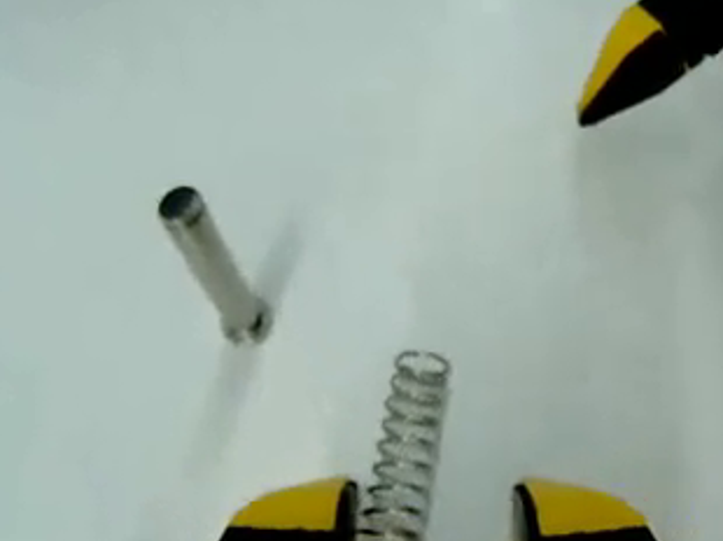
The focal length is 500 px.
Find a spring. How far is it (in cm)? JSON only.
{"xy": [409, 446], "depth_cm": 12.8}
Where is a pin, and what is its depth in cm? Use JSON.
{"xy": [213, 267], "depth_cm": 11.7}
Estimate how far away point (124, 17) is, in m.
0.295
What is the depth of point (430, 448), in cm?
12.7
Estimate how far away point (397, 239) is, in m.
0.170
